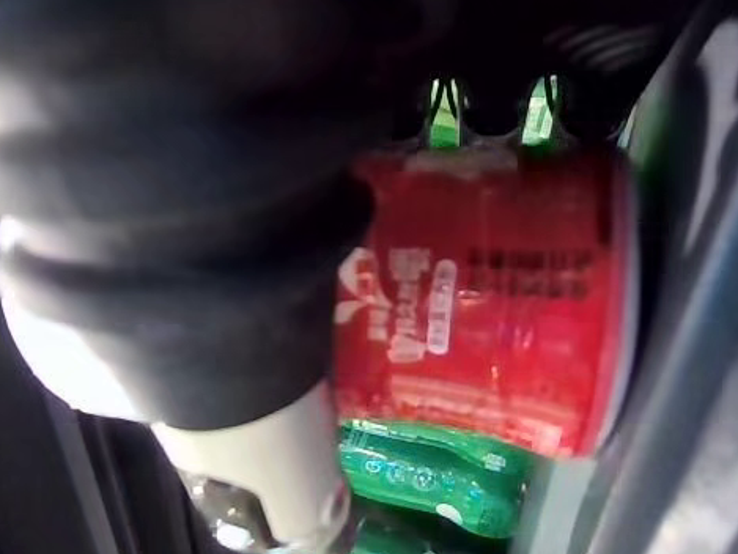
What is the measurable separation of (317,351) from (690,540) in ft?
0.196

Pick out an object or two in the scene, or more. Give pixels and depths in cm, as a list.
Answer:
- red can (494,312): 8.3 cm

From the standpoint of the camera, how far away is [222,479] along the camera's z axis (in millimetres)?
76

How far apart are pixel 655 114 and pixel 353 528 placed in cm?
10.7

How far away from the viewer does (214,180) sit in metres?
0.051

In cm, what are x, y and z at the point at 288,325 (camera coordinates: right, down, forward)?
(-1.0, 0.6, 6.3)

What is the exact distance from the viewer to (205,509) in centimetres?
8.1

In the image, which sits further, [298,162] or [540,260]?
[540,260]

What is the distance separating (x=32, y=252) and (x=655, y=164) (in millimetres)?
102

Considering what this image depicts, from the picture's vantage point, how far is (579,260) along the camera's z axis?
0.266ft

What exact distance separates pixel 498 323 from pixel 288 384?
0.124ft

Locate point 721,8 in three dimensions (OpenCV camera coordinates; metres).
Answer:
(0.052, -0.040, 0.070)

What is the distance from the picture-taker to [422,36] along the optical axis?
0.222ft

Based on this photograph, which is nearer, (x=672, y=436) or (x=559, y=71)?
(x=672, y=436)

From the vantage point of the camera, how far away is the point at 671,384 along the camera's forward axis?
0.218 feet

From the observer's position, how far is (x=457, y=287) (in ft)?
0.281

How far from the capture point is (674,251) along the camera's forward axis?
7.4 cm
